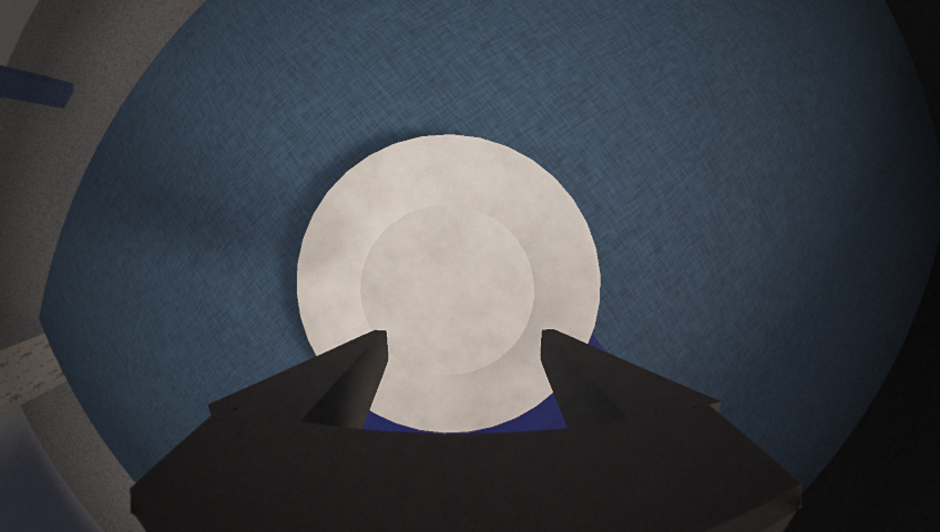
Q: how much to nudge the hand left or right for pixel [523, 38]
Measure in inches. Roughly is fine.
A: Right by 2 inches
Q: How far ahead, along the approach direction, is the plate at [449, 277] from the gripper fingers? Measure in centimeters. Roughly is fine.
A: 8 centimeters
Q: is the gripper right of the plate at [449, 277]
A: Yes
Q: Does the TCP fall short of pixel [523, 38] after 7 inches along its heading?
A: No
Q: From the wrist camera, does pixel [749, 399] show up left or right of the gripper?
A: Right
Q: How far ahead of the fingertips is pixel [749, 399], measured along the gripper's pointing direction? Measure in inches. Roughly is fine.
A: 3 inches
